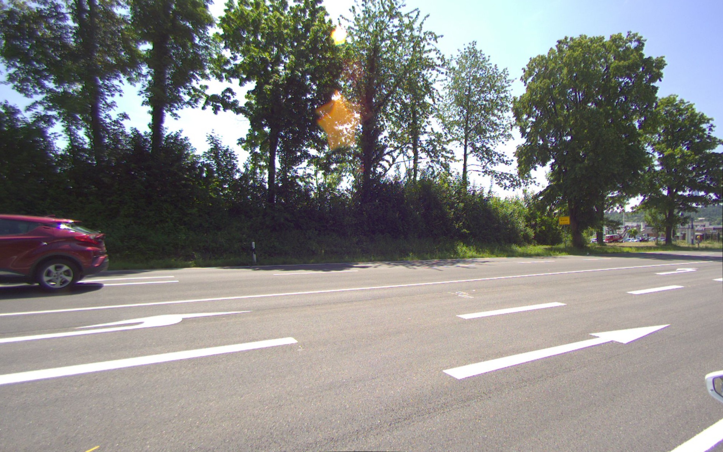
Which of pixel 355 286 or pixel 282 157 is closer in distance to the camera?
pixel 355 286

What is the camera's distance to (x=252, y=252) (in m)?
15.7

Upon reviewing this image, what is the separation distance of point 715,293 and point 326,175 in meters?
20.7

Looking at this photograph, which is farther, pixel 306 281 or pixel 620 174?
pixel 620 174

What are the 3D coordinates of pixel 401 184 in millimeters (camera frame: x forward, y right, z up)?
(25798, 2573, 2991)

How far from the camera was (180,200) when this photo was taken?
17883mm

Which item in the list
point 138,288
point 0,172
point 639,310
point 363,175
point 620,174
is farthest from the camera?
point 620,174

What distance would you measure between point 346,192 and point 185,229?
10.1 m

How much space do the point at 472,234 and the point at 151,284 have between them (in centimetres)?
2454

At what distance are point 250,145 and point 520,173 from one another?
2121 cm

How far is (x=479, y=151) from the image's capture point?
30545 mm

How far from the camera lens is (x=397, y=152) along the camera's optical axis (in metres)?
26.7

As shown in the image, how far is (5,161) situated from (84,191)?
2.92m

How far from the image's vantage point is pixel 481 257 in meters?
19.2

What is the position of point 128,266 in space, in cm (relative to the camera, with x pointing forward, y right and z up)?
(836, -531, -83)

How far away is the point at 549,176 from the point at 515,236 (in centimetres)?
815

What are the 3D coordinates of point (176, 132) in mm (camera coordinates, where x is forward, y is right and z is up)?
(18934, -9610, 4749)

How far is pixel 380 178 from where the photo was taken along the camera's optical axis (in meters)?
25.0

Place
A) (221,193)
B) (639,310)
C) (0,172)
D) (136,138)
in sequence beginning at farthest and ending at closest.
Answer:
(221,193) → (136,138) → (0,172) → (639,310)

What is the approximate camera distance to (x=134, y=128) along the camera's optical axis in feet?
56.8

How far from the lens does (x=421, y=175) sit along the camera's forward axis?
27.9 meters

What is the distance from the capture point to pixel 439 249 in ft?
81.5
